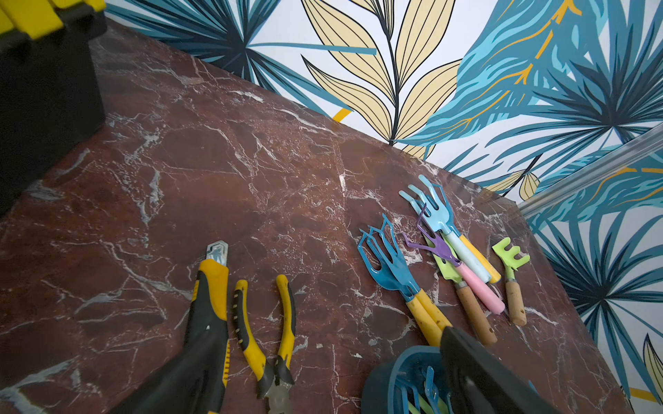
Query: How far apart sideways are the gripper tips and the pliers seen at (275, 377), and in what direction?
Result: Close to 2.0 inches to the left.
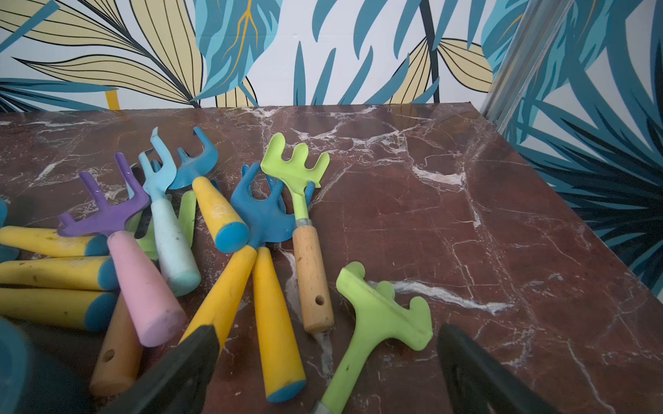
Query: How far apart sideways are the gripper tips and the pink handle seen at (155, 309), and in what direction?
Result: Close to 4.3 inches to the left.
